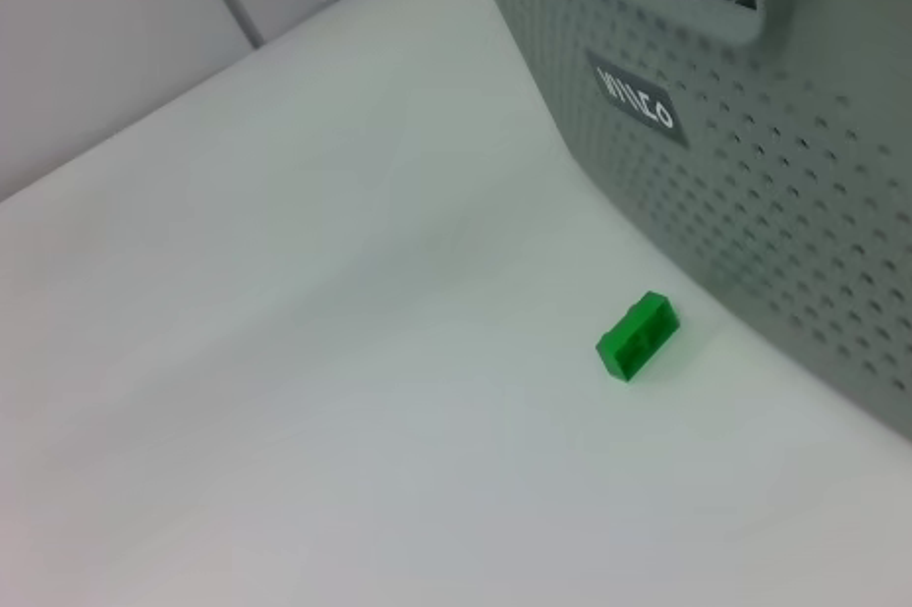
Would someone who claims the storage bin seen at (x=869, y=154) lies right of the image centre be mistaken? No.
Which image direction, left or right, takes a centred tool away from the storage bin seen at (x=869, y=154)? Left.
